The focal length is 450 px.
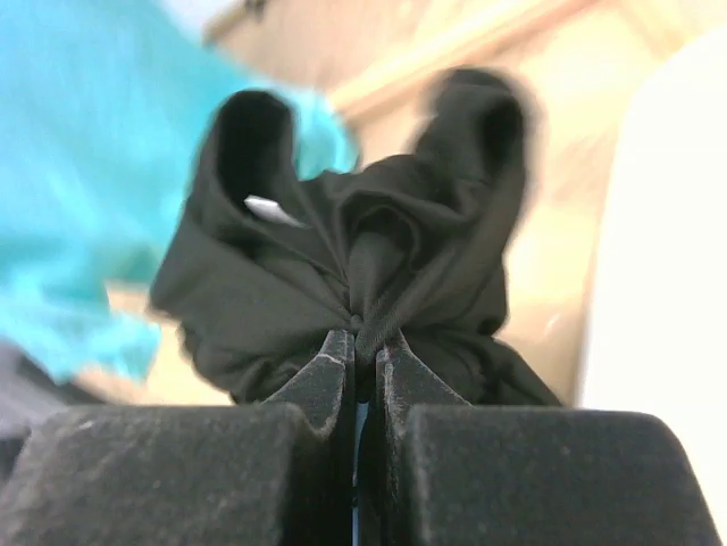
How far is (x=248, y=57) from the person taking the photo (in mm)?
611

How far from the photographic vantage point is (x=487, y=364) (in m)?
0.156

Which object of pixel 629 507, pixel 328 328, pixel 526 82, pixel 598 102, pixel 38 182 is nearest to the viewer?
pixel 629 507

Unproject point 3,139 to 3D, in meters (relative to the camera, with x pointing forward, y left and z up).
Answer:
(0.294, 0.245, 0.093)

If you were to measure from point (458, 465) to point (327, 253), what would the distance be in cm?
11.9

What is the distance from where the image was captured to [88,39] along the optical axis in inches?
14.28

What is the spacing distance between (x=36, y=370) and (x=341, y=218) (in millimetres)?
650

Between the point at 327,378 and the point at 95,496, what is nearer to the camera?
the point at 95,496

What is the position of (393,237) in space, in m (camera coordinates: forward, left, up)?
(0.140, -0.007, 0.013)

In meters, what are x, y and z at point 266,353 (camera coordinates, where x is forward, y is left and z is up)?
(0.142, 0.033, -0.024)

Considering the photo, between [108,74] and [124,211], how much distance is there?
0.117 meters

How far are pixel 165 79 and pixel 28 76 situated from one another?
119 mm

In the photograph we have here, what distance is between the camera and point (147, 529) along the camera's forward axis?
0.096 feet

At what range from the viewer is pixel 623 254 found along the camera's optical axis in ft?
0.672

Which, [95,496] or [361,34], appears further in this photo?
[361,34]

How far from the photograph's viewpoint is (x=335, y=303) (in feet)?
0.451

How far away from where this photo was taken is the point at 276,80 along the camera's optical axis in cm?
57.7

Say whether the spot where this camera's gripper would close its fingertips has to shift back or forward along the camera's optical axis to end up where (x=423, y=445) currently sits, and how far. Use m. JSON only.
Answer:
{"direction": "back", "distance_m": 0.116}

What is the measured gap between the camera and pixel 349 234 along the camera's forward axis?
0.140 meters

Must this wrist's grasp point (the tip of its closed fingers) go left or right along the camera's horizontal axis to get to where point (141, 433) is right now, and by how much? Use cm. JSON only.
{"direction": "left", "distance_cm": 1.6}

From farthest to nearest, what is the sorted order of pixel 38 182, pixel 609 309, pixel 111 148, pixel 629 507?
pixel 111 148, pixel 38 182, pixel 609 309, pixel 629 507

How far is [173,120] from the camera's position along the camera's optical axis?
0.432 meters

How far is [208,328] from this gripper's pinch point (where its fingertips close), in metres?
0.056

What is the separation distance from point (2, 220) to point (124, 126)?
0.160 m

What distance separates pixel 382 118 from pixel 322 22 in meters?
0.190

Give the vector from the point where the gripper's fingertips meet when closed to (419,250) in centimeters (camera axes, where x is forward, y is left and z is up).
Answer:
(-0.9, -1.6, 2.5)
